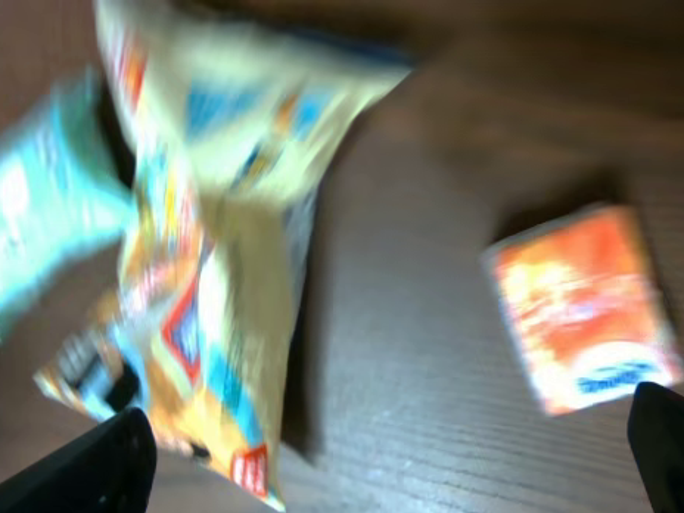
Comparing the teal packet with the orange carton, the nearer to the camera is the orange carton.
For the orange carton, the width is 5 cm.
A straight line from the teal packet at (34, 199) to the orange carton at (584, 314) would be 24 cm long.
